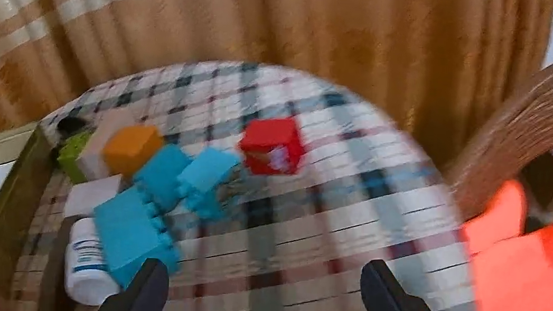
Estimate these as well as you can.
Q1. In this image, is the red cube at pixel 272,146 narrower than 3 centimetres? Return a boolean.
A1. false

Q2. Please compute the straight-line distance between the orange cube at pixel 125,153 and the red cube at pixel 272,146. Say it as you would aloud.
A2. twelve centimetres

